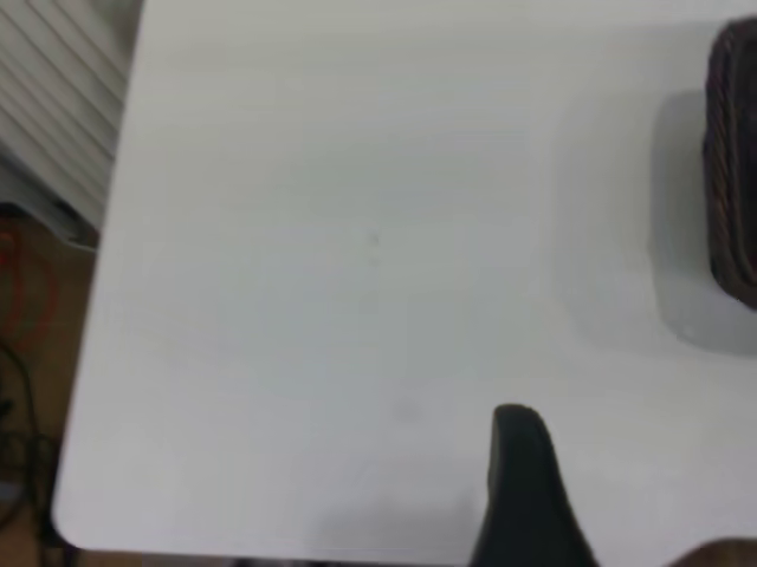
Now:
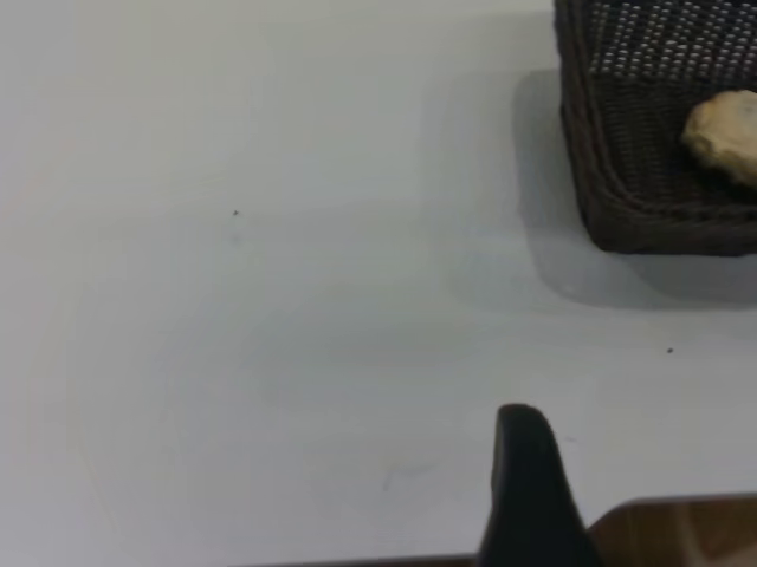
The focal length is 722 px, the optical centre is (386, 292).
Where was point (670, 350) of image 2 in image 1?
out of view
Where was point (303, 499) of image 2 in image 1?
[419, 534]
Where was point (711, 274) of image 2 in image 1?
out of view
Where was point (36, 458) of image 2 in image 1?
[194, 481]
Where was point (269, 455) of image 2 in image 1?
[389, 491]
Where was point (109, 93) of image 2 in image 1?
[238, 115]
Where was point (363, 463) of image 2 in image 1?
[473, 505]
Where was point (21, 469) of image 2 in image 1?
[183, 490]
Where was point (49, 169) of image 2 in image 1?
[189, 197]
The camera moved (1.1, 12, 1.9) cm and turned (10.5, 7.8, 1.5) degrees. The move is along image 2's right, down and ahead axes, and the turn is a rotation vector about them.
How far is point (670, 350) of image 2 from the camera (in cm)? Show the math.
In image 1: out of view, so can't triangulate
Estimated depth: about 46.3 cm
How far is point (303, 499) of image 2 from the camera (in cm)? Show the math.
In image 1: (419, 534)
Lens distortion: small
Corrected for the turn = (419, 534) rotated by (-10.5, -7.8, -1.5) degrees = (328, 694)
Shift in y = 694 - 499 = 195 px
Pixels from centre = 694 - 292 = 402 px
Depth = (focal length * move down - pixels from centre * move ahead) / shift = (722 * 12 - 402 * 1.9) / 195 = (8664 - 763.8) / 195 = 7900.2 / 195 = 40.5 cm
